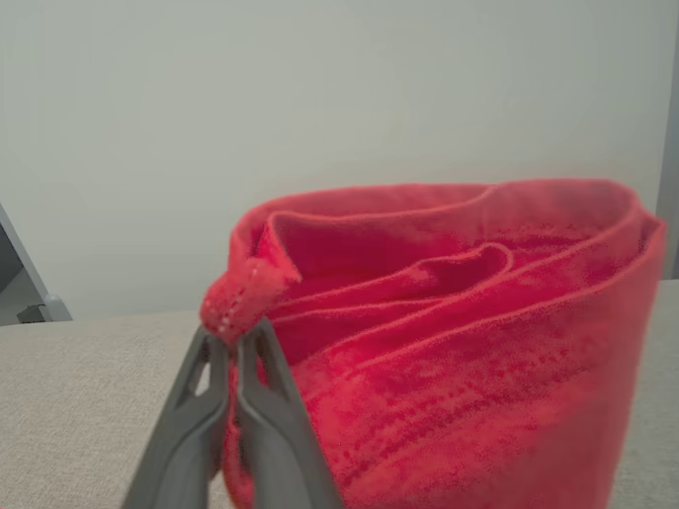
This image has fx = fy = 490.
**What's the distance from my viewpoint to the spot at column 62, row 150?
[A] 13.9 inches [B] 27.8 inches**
B

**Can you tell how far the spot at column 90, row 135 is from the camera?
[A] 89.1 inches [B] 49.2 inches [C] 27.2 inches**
C

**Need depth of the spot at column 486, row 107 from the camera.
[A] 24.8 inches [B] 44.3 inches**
A

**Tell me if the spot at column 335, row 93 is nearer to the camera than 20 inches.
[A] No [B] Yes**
A

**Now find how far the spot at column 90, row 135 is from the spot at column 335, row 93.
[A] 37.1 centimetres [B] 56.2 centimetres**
A

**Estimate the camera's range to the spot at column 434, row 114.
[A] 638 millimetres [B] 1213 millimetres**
A

